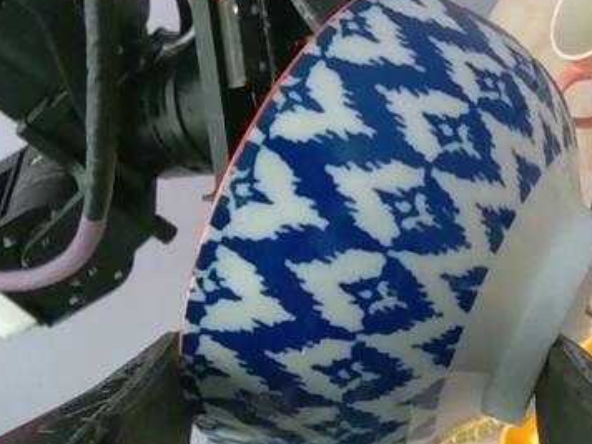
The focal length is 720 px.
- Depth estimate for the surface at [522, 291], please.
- The surface at [522, 291] sits about 12.3cm away.
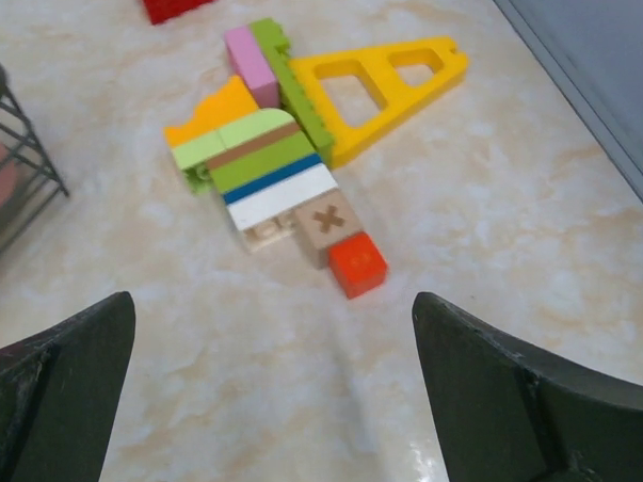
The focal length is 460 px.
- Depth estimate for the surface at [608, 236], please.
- The surface at [608, 236] sits about 28.6cm away.
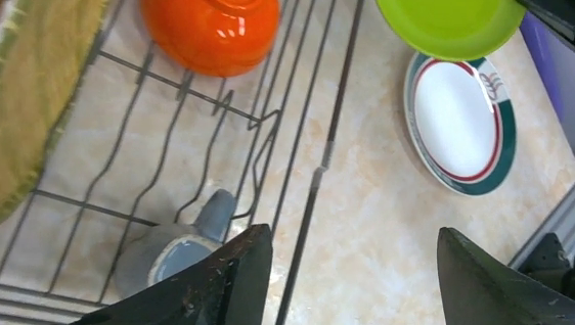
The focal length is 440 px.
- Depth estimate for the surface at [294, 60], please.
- The surface at [294, 60] sits about 44.7cm away.
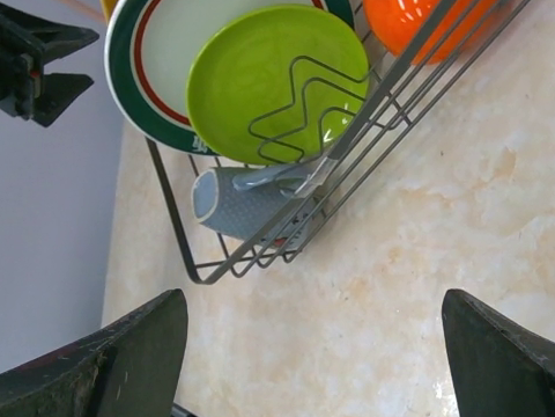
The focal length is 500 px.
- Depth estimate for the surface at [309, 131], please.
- The surface at [309, 131] sits about 42.5cm away.
